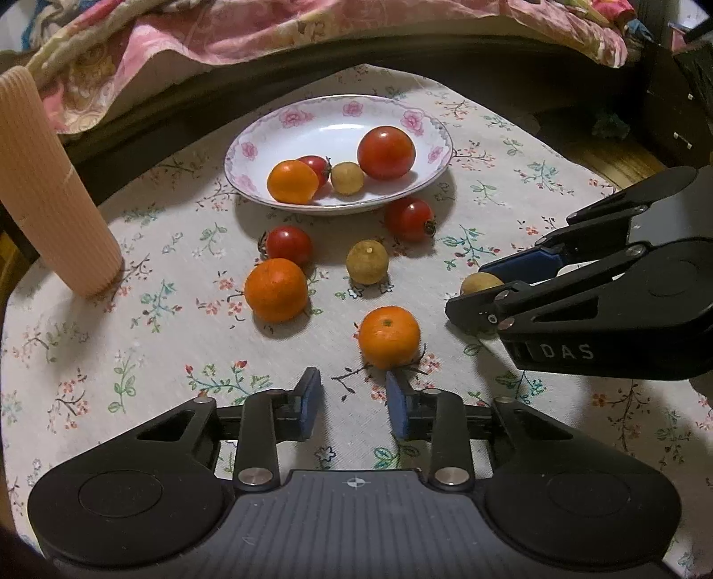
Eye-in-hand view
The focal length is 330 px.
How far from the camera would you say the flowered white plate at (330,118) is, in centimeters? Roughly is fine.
30cm.

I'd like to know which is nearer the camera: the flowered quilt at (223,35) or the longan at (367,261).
The longan.

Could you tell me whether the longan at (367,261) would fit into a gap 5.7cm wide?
Yep.

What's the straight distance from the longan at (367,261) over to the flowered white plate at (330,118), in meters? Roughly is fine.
0.20m.

